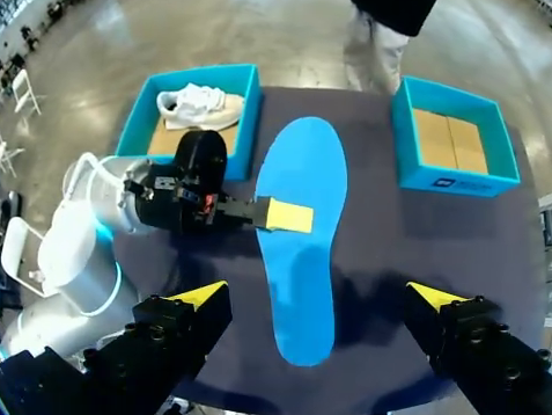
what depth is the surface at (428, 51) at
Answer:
about 173.7 cm
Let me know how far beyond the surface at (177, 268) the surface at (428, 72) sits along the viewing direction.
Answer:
about 105.0 cm
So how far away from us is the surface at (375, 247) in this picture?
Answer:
about 57.0 cm
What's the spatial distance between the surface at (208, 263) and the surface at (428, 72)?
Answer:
about 232.4 cm
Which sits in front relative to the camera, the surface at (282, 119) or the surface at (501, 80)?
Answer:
the surface at (282, 119)
